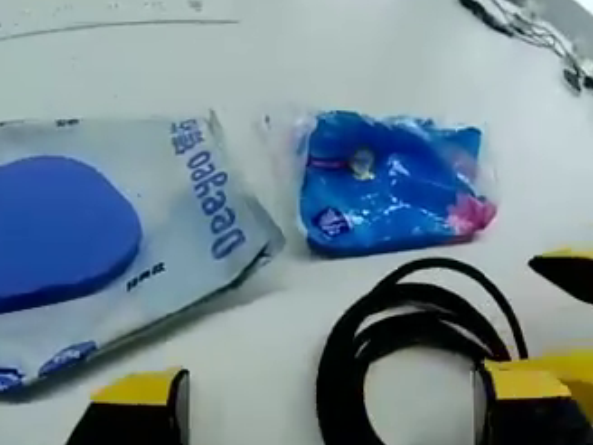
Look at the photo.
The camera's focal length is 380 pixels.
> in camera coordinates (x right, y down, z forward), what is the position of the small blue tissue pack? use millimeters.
(44, -19, 223)
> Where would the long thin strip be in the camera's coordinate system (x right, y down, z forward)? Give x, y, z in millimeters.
(-154, -157, 270)
